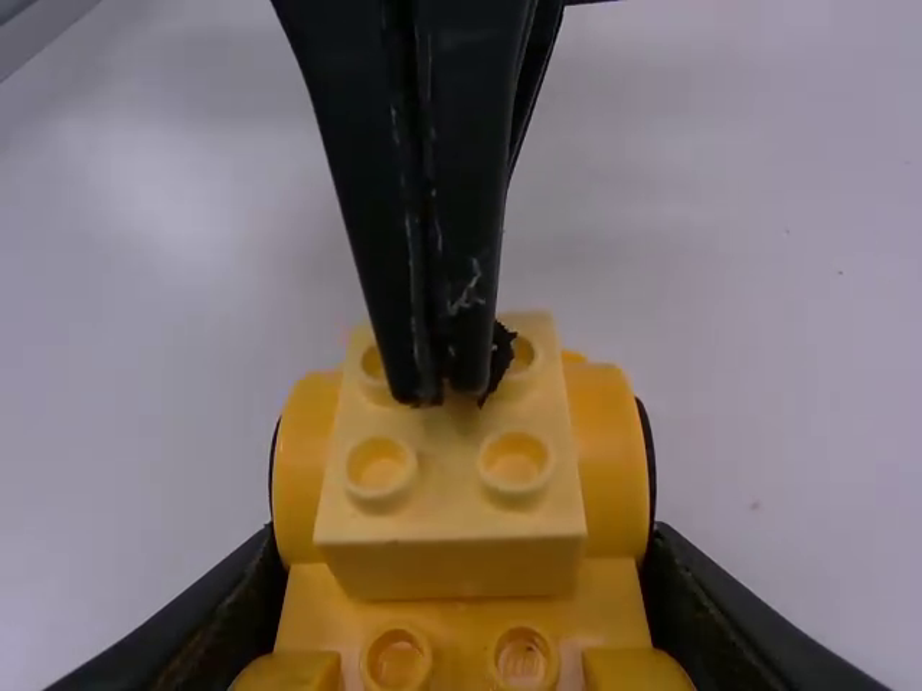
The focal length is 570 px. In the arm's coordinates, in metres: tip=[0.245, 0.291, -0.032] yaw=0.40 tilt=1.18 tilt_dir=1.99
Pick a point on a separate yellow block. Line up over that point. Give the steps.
Separate yellow block: at (453, 500)
Going straight down, the gripper lands at: (466, 559)
Offset right in the picture ≈ -0.001 m
Offset up in the picture ≈ -0.004 m
Picture right, in the arm's axes = (cos(yaw), sin(yaw)) = (cos(0.40), sin(0.40)) = (0.921, 0.389)
Picture up, in the arm's axes = (-sin(yaw), cos(yaw)) = (-0.389, 0.921)
Move = offset right × picture right + offset up × picture up = -0.001 × (0.921, 0.389) + (-0.004) × (-0.389, 0.921) = (0.001, -0.004) m
Goal = tip + move = (0.245, 0.291) + (0.001, -0.004) = (0.246, 0.287) m
Distance to move = √(0.001² + (-0.004)²) = 0.004 m
Lined up already (within 0.02 m)? 0.004 < 0.02, so yes
